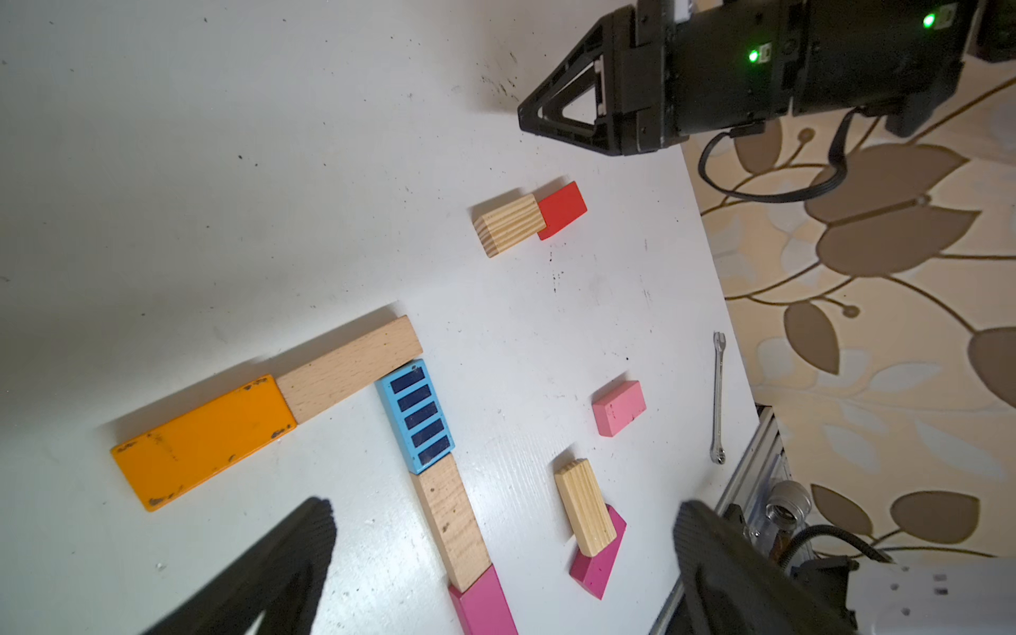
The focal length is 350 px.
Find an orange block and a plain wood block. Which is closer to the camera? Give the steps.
Orange block: at (202, 440), depth: about 15.2 cm
Plain wood block: at (350, 368), depth: about 19.2 cm
Comparison: 15.2 < 19.2
Answer: orange block
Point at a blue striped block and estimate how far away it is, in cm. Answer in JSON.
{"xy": [418, 414], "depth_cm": 21.2}
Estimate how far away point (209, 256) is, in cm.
17.3
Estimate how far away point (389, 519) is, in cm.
20.6
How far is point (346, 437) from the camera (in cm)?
19.8
